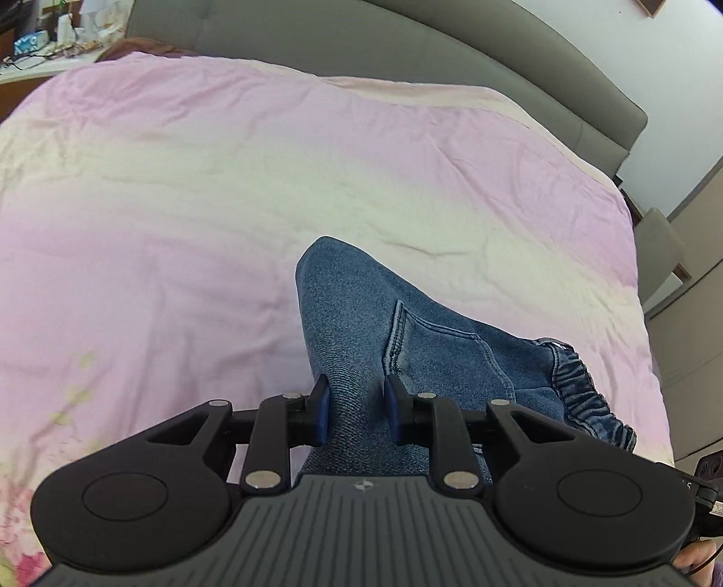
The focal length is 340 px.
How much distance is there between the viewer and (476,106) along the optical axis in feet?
2.445

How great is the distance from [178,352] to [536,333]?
0.510 meters

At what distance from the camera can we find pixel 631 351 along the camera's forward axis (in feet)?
2.004

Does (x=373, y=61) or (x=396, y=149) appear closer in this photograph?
(x=396, y=149)

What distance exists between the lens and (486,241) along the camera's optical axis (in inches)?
22.53

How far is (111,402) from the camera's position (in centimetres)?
22.9

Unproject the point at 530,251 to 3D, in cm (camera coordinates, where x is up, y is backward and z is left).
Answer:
(9.9, -62.2, -34.4)

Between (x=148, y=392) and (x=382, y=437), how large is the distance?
0.239 meters

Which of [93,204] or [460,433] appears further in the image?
[93,204]

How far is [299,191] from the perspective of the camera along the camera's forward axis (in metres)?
0.462

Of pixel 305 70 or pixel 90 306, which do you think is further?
pixel 305 70

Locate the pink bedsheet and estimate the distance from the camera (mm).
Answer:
[225,203], 401 mm

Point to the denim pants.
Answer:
(420, 342)

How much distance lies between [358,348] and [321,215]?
0.340m

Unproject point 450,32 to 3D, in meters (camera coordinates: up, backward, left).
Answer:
(0.798, -0.733, -0.262)

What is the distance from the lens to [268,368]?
309 millimetres

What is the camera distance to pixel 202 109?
47.0cm

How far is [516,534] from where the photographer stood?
0.137ft

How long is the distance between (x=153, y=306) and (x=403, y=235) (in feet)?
1.170
